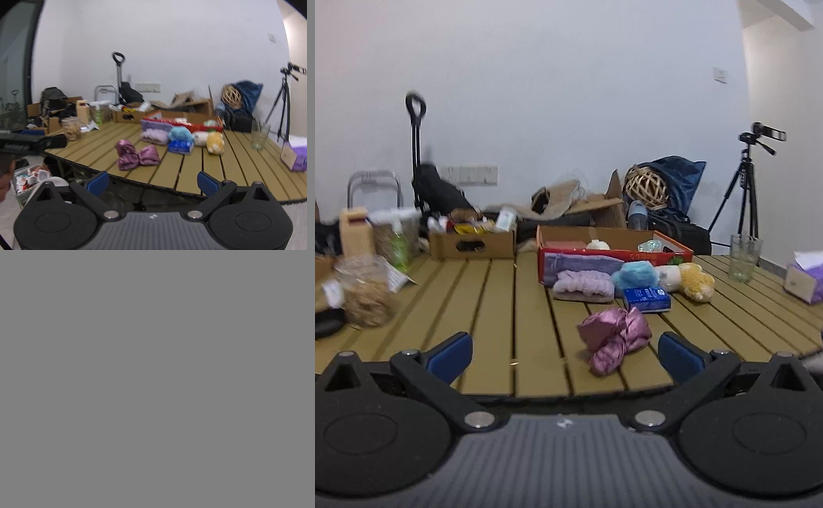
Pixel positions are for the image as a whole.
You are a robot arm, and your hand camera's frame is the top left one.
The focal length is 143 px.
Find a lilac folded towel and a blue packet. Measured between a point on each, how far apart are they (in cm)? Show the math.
Lilac folded towel: at (153, 135), depth ~ 50.3 cm
Blue packet: at (180, 146), depth ~ 44.5 cm
Difference in the image plane ~ 9.1 cm
Depth difference = 50.3 - 44.5 = 5.8 cm
Distance = sqrt(difference in the image plane**2 + depth difference**2) = sqrt(9.1**2 + 5.8**2) = 10.8 cm
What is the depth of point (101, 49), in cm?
130.4
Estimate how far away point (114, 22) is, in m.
1.15
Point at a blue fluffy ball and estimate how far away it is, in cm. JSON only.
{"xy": [180, 133], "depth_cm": 47.1}
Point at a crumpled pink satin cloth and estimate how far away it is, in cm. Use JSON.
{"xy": [137, 155], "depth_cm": 36.0}
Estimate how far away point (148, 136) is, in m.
0.51
